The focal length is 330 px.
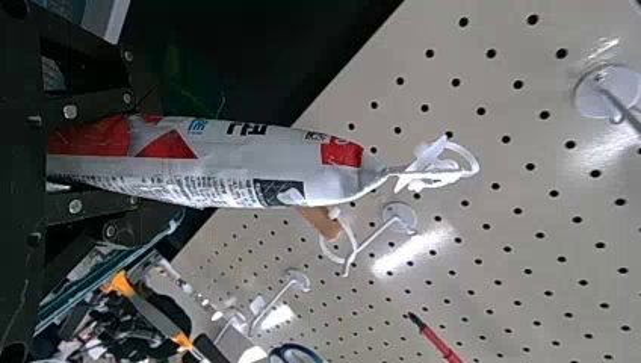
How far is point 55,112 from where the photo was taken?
0.087 metres

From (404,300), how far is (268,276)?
0.600ft

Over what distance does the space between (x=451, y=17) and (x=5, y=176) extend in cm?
24.8

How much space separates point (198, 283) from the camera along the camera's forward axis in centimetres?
53.2

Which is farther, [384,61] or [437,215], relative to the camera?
[437,215]

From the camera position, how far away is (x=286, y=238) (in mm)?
394

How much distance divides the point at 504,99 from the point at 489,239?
0.416 ft

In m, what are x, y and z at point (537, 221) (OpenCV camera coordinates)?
(0.178, 0.034, 0.267)

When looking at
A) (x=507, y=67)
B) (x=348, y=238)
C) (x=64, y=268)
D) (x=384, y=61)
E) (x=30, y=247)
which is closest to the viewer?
(x=30, y=247)

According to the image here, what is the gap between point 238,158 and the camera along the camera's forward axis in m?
0.095

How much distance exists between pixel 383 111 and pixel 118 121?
0.209 metres

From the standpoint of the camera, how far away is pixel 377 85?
0.873 feet

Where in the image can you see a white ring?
(463, 158)

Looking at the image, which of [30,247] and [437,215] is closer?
[30,247]

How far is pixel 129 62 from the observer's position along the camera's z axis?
120 mm

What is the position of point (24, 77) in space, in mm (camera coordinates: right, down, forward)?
(-72, -25, 79)

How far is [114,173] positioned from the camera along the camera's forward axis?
0.333 ft

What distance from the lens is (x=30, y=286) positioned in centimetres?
7.7
